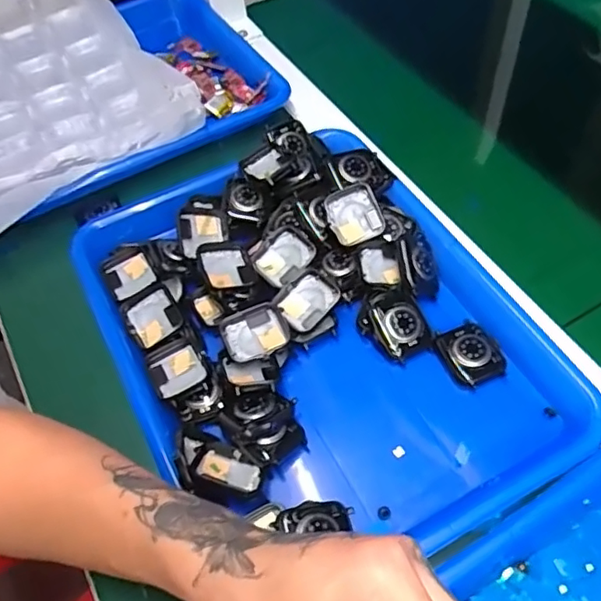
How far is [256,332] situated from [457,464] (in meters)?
0.157

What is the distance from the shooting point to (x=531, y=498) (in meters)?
0.306

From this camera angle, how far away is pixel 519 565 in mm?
302

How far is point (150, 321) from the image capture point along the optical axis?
41.1cm

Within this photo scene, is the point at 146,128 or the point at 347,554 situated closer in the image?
the point at 347,554

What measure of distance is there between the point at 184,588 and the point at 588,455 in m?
0.231

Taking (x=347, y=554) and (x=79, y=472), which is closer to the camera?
(x=347, y=554)

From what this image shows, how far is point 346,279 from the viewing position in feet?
1.361

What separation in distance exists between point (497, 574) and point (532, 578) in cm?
2.0

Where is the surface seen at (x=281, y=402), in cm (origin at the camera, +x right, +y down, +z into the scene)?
(-1.1, 6.5, 35.8)

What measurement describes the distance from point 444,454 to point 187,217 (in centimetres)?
24.8

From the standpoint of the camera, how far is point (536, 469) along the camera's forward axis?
0.318 meters

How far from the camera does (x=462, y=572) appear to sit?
0.288 m

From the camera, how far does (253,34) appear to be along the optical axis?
25.31 inches

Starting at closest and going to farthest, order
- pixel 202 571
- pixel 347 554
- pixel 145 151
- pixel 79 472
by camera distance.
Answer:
pixel 347 554, pixel 202 571, pixel 79 472, pixel 145 151

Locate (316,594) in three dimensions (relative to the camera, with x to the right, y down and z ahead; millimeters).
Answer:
(6, 105, 199)

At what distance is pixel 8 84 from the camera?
56.8cm

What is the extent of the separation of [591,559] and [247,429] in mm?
205

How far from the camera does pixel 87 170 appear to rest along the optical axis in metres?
0.483

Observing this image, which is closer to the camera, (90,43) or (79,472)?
(79,472)

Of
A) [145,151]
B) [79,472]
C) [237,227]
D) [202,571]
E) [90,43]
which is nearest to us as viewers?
[202,571]

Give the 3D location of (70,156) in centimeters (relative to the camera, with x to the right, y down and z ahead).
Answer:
(-17.9, -11.1, 47.5)

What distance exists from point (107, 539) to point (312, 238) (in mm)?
248
